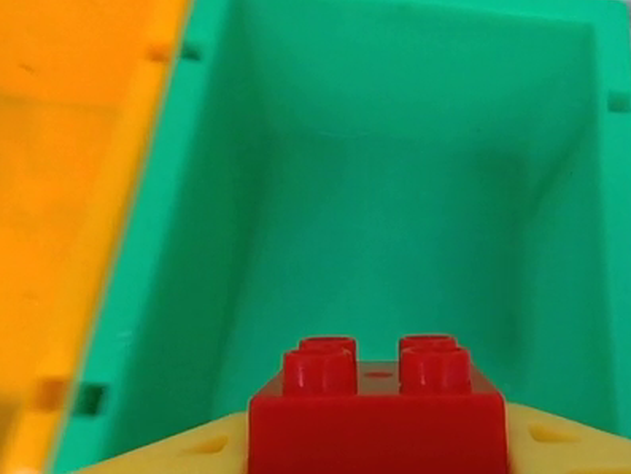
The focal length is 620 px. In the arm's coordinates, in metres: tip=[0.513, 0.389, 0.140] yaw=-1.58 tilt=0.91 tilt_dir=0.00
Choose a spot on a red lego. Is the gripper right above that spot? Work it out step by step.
Red lego: at (379, 458)
Going straight down, the gripper lands at: (377, 439)
Offset right in the image ≈ 0.000 m
Offset up in the image ≈ -0.004 m
Image right, in the arm's axes = (cos(yaw), sin(yaw)) = (cos(-1.58), sin(-1.58)) = (-0.009, -1.000)
Image up, in the arm's axes = (-sin(yaw), cos(yaw)) = (1.000, -0.009)
Move = offset right * image right + offset up * image up = 0.000 * (-0.009, -1.000) + (-0.004) * (1.000, -0.009) = (-0.004, 0.000) m
Goal = tip + move = (0.513, 0.389) + (-0.004, 0.000) = (0.509, 0.389) m
Length of the move = sqrt((-0.004)^2 + 0.000^2) = 0.004 m
Lined up (within 0.02 m)? 0.004 < 0.02, so yes
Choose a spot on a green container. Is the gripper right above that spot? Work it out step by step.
Green container: at (401, 29)
Going straight down, the gripper lands at: (377, 439)
Offset right in the image ≈ 0.009 m
Offset up in the image ≈ 0.116 m
Image right, in the arm's axes = (cos(yaw), sin(yaw)) = (cos(-1.58), sin(-1.58)) = (-0.009, -1.000)
Image up, in the arm's axes = (-sin(yaw), cos(yaw)) = (1.000, -0.009)
Move = offset right * image right + offset up * image up = 0.009 * (-0.009, -1.000) + 0.116 * (1.000, -0.009) = (0.116, -0.010) m
Goal = tip + move = (0.513, 0.389) + (0.116, -0.010) = (0.629, 0.379) m
Length of the move = sqrt(0.116^2 + (-0.010)^2) = 0.116 m
Lined up (within 0.02 m)? 0.116 >= 0.02, so no
